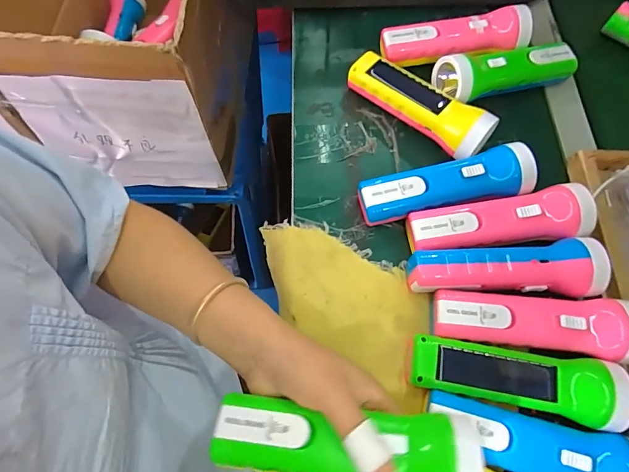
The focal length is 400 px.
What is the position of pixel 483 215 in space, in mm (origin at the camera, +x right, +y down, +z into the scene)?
(155, -19, 365)

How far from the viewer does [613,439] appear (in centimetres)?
29.8

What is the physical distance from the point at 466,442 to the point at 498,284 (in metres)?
0.146

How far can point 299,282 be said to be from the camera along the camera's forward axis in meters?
0.371

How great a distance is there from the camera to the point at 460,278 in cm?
34.0

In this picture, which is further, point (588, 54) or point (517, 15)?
point (588, 54)

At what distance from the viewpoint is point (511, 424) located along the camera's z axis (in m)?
0.303

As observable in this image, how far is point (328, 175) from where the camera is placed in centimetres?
41.7

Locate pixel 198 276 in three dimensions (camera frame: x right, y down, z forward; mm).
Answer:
(-94, 33, 320)

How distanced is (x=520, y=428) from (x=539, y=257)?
0.138 meters

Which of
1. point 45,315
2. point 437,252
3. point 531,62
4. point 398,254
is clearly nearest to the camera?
point 45,315

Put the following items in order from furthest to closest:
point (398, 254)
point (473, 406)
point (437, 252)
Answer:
point (398, 254)
point (437, 252)
point (473, 406)

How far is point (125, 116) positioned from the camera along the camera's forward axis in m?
0.443

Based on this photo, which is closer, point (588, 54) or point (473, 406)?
point (473, 406)

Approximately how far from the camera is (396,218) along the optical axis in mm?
385

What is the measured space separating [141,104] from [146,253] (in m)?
0.193

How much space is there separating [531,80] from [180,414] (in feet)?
1.660

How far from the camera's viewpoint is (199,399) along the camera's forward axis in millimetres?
387

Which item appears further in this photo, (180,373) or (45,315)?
(180,373)

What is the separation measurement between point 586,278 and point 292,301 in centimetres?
25.4

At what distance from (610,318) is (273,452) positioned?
285 mm

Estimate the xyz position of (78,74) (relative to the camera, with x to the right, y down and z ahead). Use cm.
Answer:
(-23.3, -15.9, 39.1)

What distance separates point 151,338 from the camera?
0.387m
